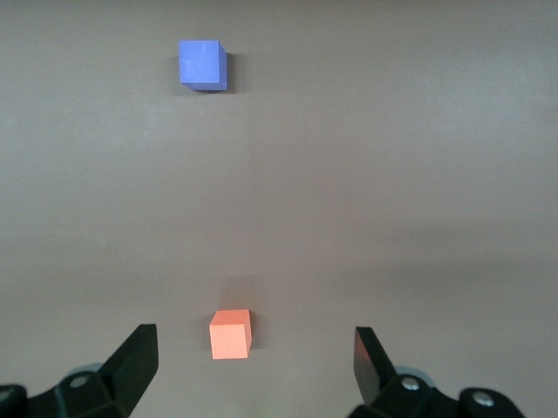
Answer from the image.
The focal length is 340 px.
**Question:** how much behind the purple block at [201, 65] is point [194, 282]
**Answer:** Point [194, 282] is 11.5 cm farther back.

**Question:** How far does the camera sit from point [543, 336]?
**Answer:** Its depth is about 61.7 cm.

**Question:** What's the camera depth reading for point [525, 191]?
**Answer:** It's about 57.6 cm away.

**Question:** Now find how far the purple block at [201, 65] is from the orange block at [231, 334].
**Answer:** 43.5 cm or so.

